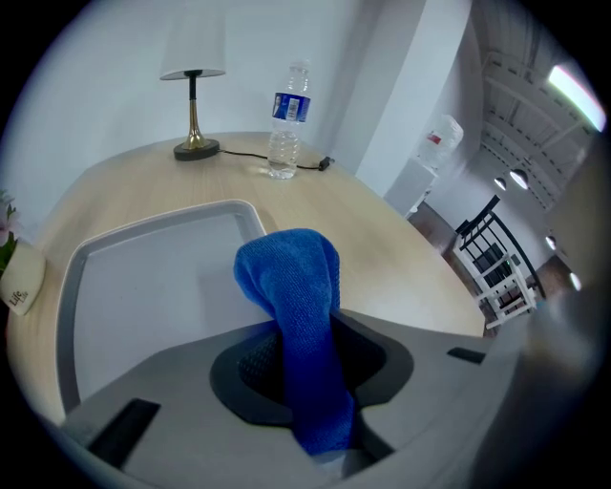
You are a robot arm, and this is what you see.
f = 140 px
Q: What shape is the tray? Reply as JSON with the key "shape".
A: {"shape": "rectangle with rounded corners"}
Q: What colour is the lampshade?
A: The lampshade is white.
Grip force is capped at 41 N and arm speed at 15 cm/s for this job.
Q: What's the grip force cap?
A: 41 N
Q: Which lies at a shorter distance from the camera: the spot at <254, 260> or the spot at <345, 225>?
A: spot at <254, 260>
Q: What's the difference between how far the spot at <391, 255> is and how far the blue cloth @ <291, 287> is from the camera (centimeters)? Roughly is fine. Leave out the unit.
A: 15
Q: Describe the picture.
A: A gripper holds a cloth over a table with a tray, a lamp, a plastic bottle and a plant pot, with a room and chairs in the background.
